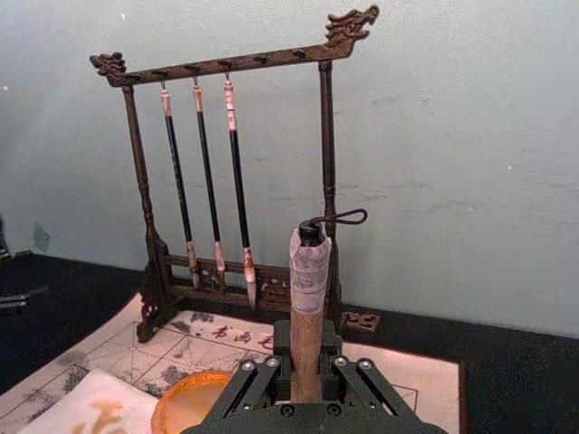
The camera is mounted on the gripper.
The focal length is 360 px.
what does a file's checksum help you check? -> It helps you check that the file hasn't been corrupted or changed.
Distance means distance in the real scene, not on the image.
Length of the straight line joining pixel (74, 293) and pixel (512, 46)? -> 744 mm
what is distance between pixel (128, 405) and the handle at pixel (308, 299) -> 350 mm
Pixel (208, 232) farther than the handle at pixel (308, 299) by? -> 484 mm
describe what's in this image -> A gripper holds a wooden handle with a wrapped end and a cord loop, in front of a dark dragon-headed rack with three calligraphy brushes hanging from it, over a paper sheet with ink marks.
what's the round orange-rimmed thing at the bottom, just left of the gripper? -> a shallow dish
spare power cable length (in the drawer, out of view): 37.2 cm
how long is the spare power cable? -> The spare power cable is 37.2 cm long.
